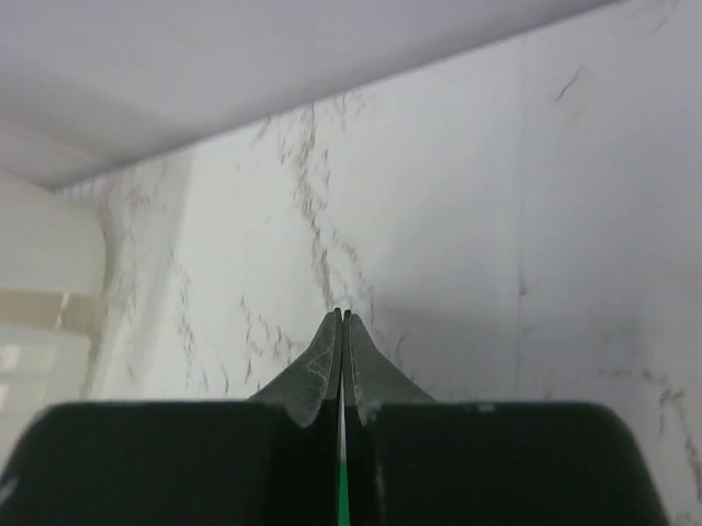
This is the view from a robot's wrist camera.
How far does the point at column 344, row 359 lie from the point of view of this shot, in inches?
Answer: approximately 4.0 in
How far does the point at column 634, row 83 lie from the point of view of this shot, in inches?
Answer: approximately 4.9 in
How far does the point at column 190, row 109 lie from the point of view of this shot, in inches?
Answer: approximately 9.5 in
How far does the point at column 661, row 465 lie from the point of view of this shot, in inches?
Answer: approximately 4.0 in
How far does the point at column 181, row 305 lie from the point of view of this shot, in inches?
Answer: approximately 9.4 in
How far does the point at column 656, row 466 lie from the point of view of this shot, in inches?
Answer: approximately 4.0 in
